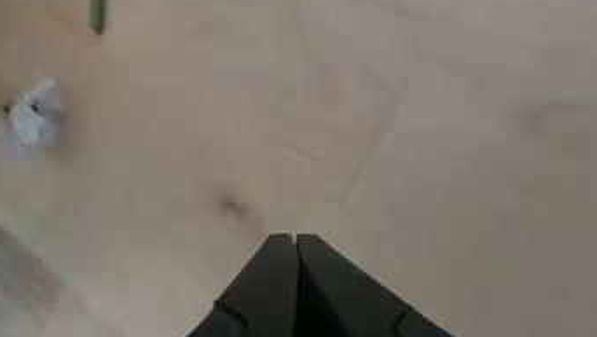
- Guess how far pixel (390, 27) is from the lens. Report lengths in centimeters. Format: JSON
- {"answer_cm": 16.7}
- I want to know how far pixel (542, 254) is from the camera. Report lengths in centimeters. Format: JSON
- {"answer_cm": 15.7}
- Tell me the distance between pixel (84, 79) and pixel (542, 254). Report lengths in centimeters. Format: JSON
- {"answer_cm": 17.0}
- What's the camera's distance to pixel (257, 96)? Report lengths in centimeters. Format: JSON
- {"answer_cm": 18.6}
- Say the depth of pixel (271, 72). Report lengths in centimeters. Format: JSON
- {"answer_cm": 18.3}
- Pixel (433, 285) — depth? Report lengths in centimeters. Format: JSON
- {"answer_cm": 16.9}
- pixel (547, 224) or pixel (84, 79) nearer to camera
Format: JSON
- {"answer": "pixel (547, 224)"}
